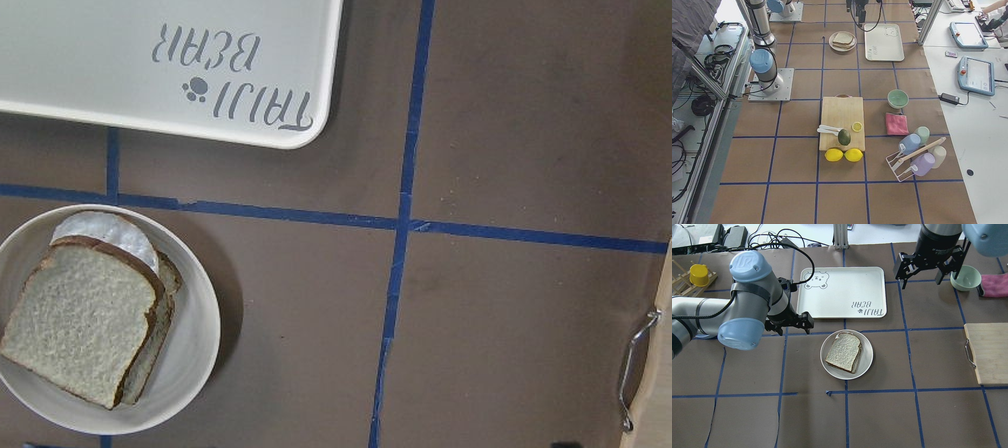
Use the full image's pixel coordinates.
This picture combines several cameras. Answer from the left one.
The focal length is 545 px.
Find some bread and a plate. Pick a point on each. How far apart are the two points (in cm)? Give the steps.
Bread: pixel (80, 313), depth ≈ 43.1 cm
Plate: pixel (197, 331), depth ≈ 46.7 cm
Difference in the image plane ≈ 8.5 cm
Depth difference = 46.7 − 43.1 = 3.6 cm
Total distance = √(difference in the image plane² + depth difference²) = √(8.5² + 3.6²) = 9.2 cm
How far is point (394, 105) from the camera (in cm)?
44.0
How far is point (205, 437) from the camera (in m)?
0.496
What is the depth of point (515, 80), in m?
0.436
